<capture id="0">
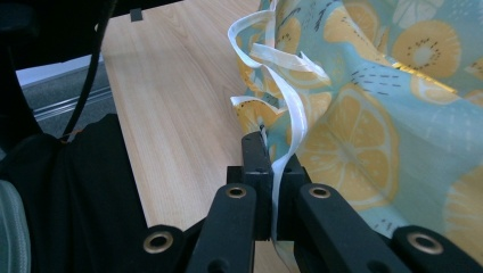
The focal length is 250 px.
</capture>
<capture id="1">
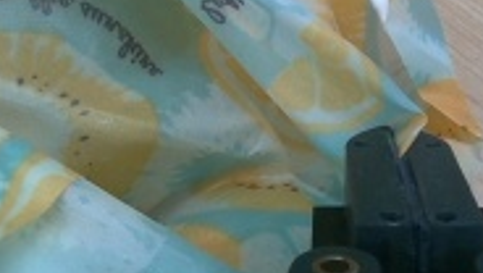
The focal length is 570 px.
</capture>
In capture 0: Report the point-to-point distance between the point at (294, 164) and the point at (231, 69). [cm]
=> 27.4 cm
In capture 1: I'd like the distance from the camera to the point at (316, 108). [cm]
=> 10.7 cm
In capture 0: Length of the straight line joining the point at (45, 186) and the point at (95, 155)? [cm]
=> 6.3 cm
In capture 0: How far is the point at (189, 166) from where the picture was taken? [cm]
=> 24.0 cm
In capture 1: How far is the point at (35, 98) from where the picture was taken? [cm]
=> 12.2 cm
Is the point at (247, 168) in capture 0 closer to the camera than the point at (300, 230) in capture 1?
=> yes
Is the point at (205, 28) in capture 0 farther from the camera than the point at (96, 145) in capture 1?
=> yes
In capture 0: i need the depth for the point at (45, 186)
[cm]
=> 28.6 cm
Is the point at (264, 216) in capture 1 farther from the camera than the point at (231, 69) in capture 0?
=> no
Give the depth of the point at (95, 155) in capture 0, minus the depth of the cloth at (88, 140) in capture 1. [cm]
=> 21.0 cm
